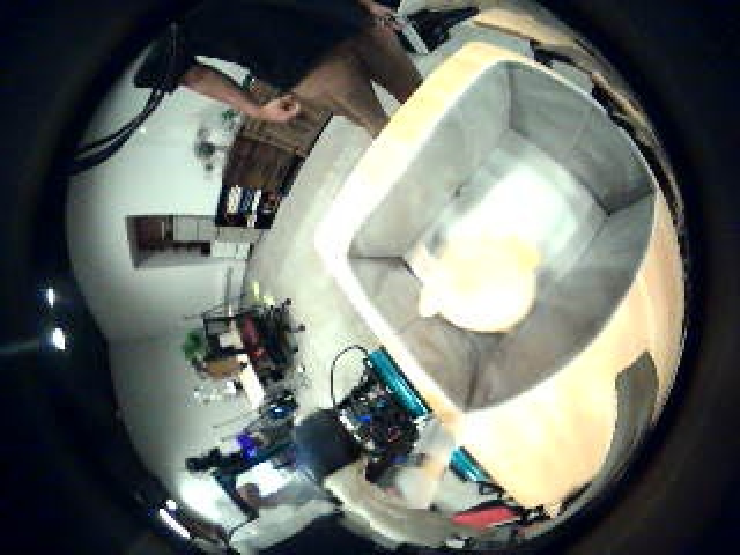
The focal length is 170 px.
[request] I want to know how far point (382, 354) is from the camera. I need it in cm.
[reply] I'd estimate 44.3cm.
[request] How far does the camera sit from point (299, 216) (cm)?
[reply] 189.0cm from the camera.
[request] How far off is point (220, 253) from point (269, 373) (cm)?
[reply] Straight line: 219.6cm.
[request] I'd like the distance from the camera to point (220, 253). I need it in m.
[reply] Roughly 2.492m.
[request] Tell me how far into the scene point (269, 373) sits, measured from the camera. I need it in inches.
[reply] Maybe 91.3in.
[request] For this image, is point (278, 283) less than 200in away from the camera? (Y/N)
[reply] Y
